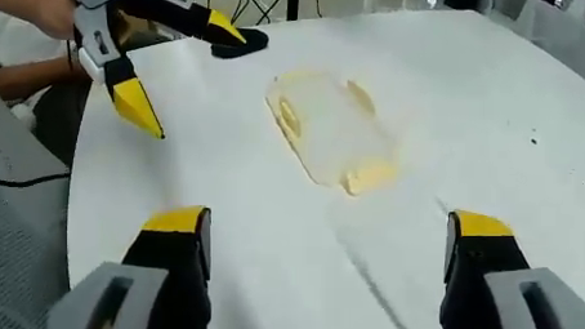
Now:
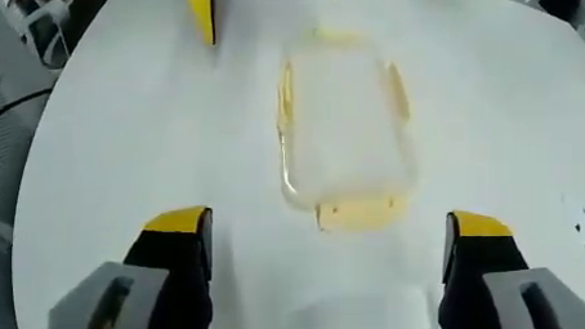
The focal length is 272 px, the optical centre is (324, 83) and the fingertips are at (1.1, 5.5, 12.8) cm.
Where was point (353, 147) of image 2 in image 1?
[346, 140]
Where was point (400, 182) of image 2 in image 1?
[388, 151]
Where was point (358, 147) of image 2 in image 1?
[350, 139]
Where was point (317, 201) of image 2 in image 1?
[340, 179]
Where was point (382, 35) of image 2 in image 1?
[332, 66]
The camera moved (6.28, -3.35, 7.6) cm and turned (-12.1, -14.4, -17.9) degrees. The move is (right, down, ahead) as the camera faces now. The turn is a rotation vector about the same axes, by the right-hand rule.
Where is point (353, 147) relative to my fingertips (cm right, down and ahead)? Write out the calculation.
Same point in image 1: (346, 140)
Lens distortion: small
Corrected for the turn = (346, 140) rotated by (12.1, 14.4, 17.9) degrees = (405, 99)
Parallax in x = 405 - 353 = 52 px
Pixels from centre = 405 - 324 = 81 px
Depth = (focal length · move right - pixels from centre · move ahead) / parallax = (272 · 6.28 - 81 · 7.6) / 52 = (1708.16 - 615.6) / 52 = 1092.56 / 52 = 21.0 cm
Right of the camera ≈ 2.3 cm
Down from the camera ≈ 5.1 cm
Offset = (right, down, depth) - fingertips = (2.3, 5.1, 21.0) - (1.1, 5.5, 12.8) = (1.2, -0.4, 8.2) cm
Would closing now pinch that exact spot? no
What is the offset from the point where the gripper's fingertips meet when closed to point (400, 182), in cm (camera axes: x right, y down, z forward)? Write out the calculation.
Same point in image 1: (388, 151)
Lens distortion: small
Corrected for the turn = (388, 151) rotated by (12.1, 14.4, 17.9) degrees = (444, 124)
Parallax in y = 124 - 182 = -58 px
Pixels from centre = 124 - 83 = 41 px
Depth = (focal length · move down - pixels from centre · move ahead) / parallax = (272 · (-3.35) - 41 · 7.6) / (-58) = (-911.2 - 311.6) / (-58) = -1222.8 / (-58) = 21.1 cm
Right of the camera ≈ 6.3 cm
Down from the camera ≈ 8.3 cm
Offset = (right, down, depth) - fingertips = (6.3, 8.3, 21.1) - (1.1, 5.5, 12.8) = (5.2, 2.8, 8.3) cm
Would closing now pinch that exact spot? no
